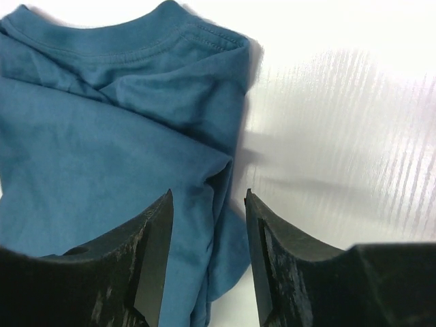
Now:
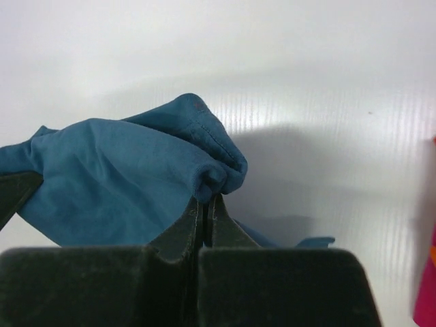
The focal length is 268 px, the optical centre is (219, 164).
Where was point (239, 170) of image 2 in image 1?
moved
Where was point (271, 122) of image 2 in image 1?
out of view
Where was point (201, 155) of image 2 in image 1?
moved
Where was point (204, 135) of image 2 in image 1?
moved
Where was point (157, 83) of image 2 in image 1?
out of view
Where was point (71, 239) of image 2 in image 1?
moved
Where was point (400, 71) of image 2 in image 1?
out of view
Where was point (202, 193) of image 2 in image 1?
moved
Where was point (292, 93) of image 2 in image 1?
out of view
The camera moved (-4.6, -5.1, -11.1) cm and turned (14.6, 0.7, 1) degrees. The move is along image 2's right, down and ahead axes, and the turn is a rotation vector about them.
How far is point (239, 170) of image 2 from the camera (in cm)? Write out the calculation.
In image 1: it moved, so can't triangulate
Estimated depth ≈ 14.1 cm
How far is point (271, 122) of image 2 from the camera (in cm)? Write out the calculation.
In image 1: out of view, so can't triangulate
Estimated depth ≈ 28.3 cm
